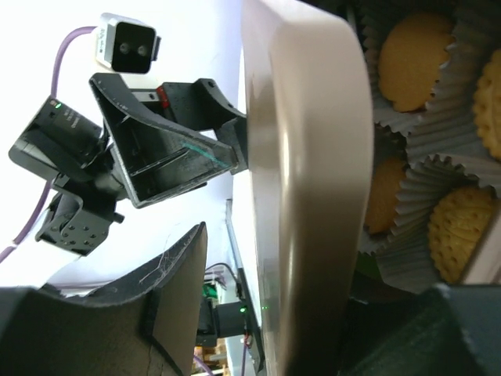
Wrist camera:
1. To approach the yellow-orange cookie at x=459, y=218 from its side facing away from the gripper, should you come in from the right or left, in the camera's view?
right
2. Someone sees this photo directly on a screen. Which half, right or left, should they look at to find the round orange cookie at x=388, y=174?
right
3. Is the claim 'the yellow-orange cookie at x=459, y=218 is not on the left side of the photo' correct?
yes
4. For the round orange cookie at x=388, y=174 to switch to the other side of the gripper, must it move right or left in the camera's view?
left
